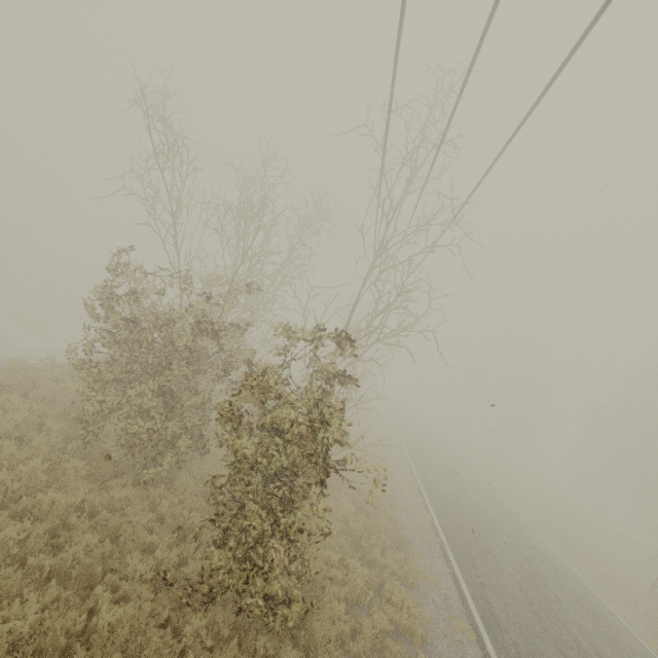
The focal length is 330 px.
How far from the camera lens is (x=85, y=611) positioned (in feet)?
17.0

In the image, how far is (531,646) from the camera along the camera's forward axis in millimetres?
8594

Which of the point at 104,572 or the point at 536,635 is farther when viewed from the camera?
the point at 536,635

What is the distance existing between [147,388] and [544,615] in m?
13.6

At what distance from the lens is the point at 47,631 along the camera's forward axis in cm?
457

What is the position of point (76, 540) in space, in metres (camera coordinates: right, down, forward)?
(-4.67, 3.91, 6.09)

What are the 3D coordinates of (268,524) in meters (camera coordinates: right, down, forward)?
(-0.89, 2.91, 4.88)

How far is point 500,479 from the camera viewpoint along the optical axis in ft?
91.8

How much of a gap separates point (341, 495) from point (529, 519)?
52.0 feet

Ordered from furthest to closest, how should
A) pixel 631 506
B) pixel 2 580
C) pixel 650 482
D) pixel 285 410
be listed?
pixel 631 506, pixel 650 482, pixel 2 580, pixel 285 410

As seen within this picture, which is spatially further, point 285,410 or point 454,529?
point 454,529

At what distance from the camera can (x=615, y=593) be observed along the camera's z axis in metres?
15.0

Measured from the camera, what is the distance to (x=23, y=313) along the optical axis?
760 inches

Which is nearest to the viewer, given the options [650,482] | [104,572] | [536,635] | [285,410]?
[285,410]

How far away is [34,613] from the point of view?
4.89 m

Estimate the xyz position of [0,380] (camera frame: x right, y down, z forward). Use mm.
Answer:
(-9672, 1529, 9688)

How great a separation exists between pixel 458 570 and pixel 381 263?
10.5 m

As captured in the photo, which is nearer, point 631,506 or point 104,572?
point 104,572

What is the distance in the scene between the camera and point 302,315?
11.7 m

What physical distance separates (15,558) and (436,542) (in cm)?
1201
